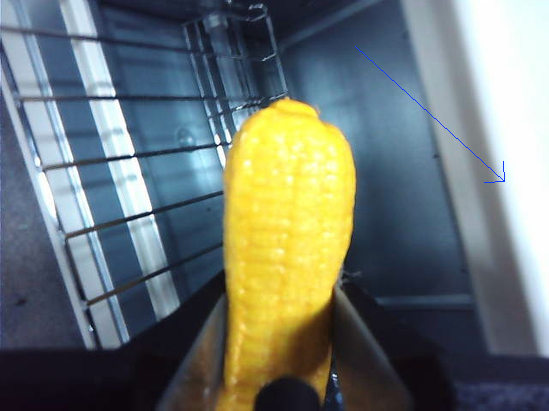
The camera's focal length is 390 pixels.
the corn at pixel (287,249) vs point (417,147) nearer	the corn at pixel (287,249)
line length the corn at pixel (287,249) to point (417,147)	228 mm
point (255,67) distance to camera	302 mm
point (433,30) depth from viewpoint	111 mm
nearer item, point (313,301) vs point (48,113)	point (313,301)
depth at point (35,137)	184 mm
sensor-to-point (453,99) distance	111 mm
